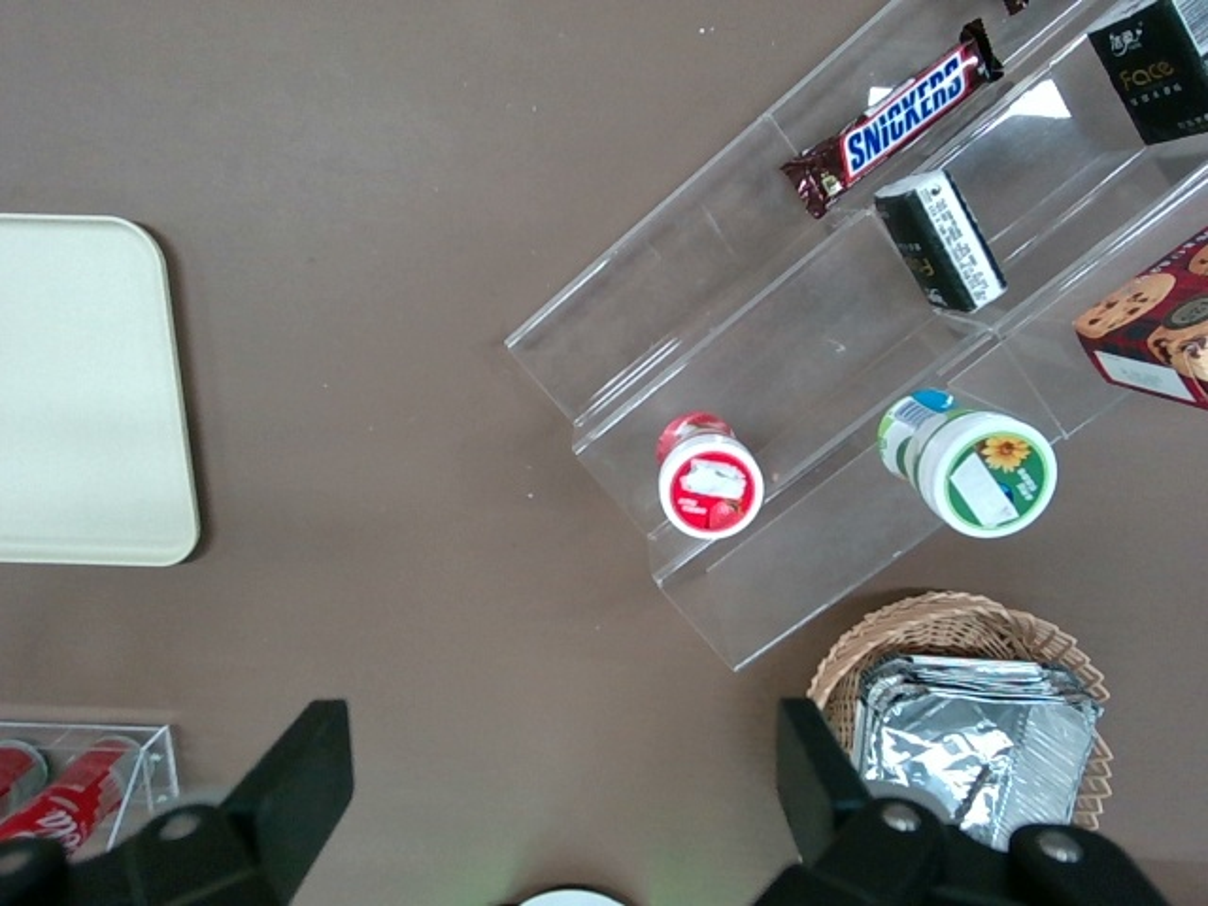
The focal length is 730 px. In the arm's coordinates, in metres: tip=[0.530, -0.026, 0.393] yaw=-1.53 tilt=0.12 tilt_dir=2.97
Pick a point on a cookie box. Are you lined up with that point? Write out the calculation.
Cookie box: pixel (1142, 335)
Spot straight below the gripper: (611, 417)
Gap right in the image ≈ 0.248 m
Gap up in the image ≈ 0.057 m
Image right, in the arm's axes = (cos(yaw), sin(yaw)) = (cos(-1.53), sin(-1.53)) = (0.041, -0.999)
Image up, in the arm's axes = (-sin(yaw), cos(yaw)) = (0.999, 0.041)
Move = gap right × image right + gap up × image up = 0.248 × (0.041, -0.999) + 0.057 × (0.999, 0.041) = (0.067, -0.245) m
New position = tip + move = (0.530, -0.026) + (0.067, -0.245) = (0.597, -0.271) m
Length of the move = √(0.067² + (-0.245)²) = 0.254 m
Lined up (within 0.02 m)? 0.254 ≥ 0.02, so no
